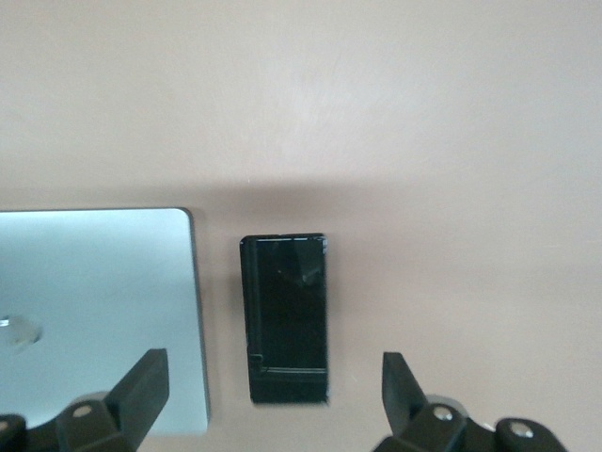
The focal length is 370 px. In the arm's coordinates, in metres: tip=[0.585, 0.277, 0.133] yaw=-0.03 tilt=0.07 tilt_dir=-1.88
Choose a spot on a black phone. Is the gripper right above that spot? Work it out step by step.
Black phone: pixel (283, 267)
Spot straight below the gripper: (291, 271)
Offset right in the image ≈ -0.006 m
Offset up in the image ≈ 0.003 m
Image right, in the arm's axes = (cos(yaw), sin(yaw)) = (cos(-0.03), sin(-0.03)) = (1.000, -0.030)
Image up, in the arm's axes = (-sin(yaw), cos(yaw)) = (0.030, 1.000)
Move = offset right · image right + offset up · image up = -0.006 · (1.000, -0.030) + 0.003 · (0.030, 1.000) = (-0.006, 0.003) m
New position = tip + move = (0.585, 0.277) + (-0.006, 0.003) = (0.579, 0.280) m
Length of the move = √((-0.006)² + 0.003²) = 0.007 m
Lined up (within 0.02 m)? 0.007 < 0.02, so yes
